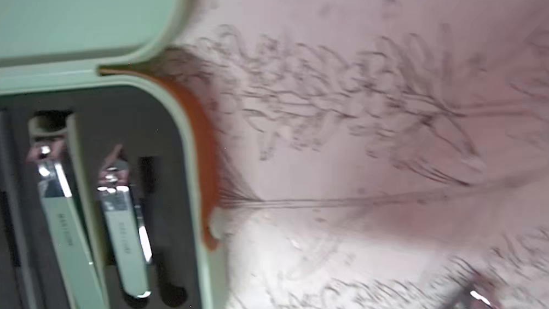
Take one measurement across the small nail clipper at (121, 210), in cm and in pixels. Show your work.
True size ≈ 5.6 cm
Opposite edges: (108, 156), (144, 297)
Size in pixels = √((144 - 108)² + (297 - 156)²) = 146 px
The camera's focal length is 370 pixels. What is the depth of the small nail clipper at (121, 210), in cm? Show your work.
Distance = focal length · true size / size in pixels = 370 · 5.6 / 146 = 14.2 cm
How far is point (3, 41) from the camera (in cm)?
15.2
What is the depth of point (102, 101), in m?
0.138
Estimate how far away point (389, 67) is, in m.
0.138
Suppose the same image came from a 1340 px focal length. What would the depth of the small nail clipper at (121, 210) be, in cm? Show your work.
Distance = focal length · true size / size in pixels = 1340 · 5.6 / 146 = 51.4 cm
